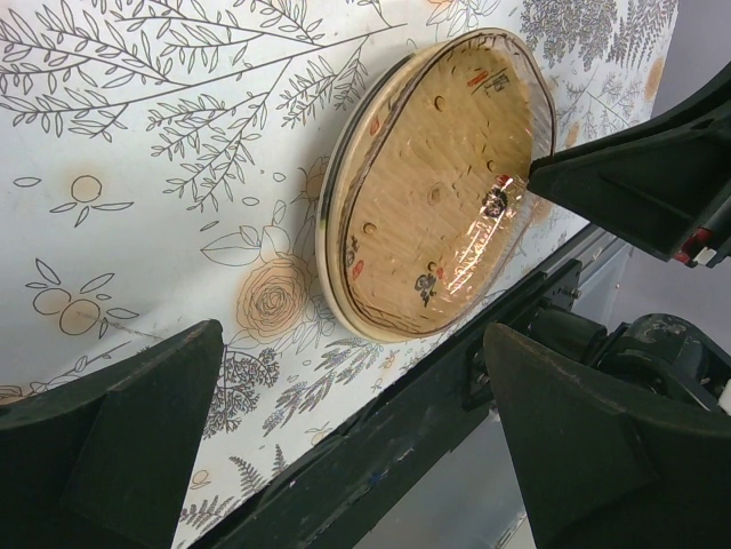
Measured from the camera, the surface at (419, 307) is 249 millimeters away.
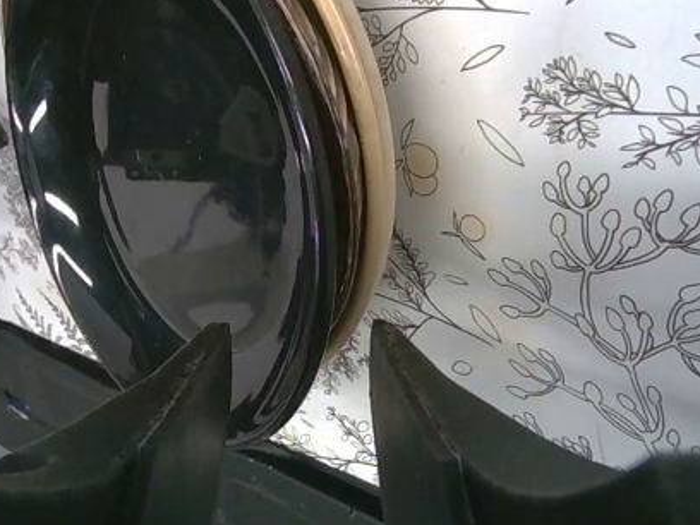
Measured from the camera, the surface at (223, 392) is 126 millimeters away.
